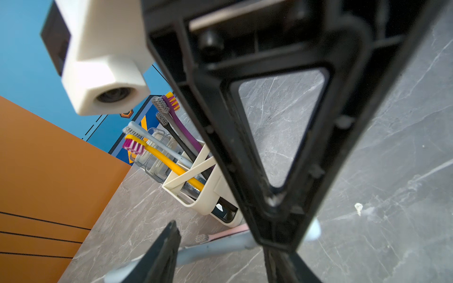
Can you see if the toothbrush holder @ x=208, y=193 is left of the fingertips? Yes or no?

Yes.

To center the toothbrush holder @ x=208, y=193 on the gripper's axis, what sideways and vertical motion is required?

Left 1.6 cm and down 5.1 cm.

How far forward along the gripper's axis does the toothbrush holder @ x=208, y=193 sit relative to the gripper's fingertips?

7.8 cm.

